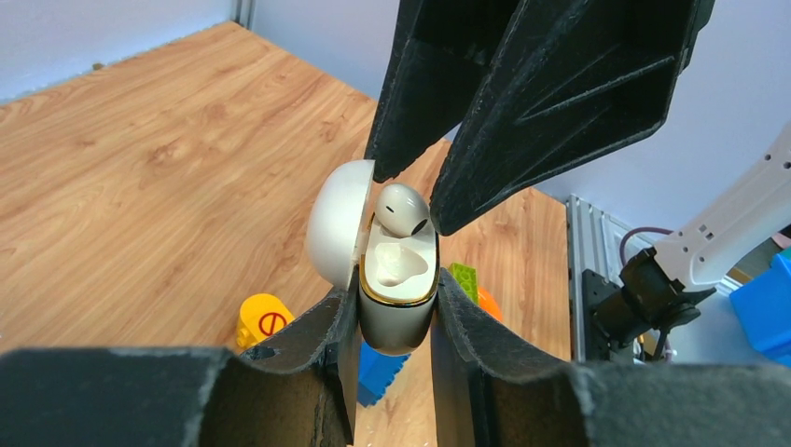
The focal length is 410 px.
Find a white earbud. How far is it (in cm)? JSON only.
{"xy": [402, 209], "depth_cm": 12.3}
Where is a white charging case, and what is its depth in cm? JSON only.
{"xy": [347, 242], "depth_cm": 10.3}
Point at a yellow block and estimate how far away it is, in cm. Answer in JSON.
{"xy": [265, 316], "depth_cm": 35.2}
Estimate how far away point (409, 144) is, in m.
0.143
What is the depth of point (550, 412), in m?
0.043
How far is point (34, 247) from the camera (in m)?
0.344
